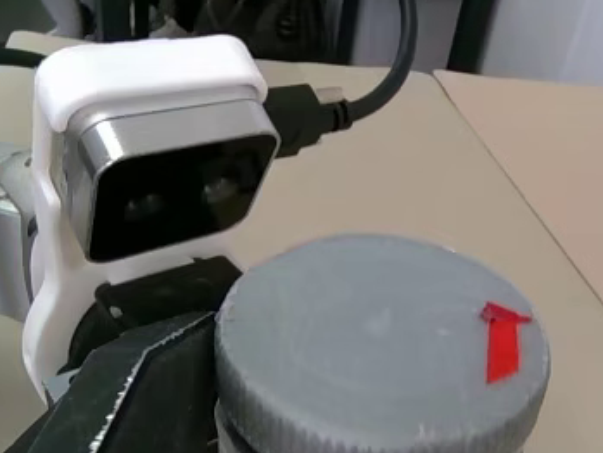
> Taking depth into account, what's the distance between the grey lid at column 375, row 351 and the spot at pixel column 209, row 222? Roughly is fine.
9 centimeters
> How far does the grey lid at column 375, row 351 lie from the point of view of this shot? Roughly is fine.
9 centimeters
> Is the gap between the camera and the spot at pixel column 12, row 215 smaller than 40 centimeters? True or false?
True
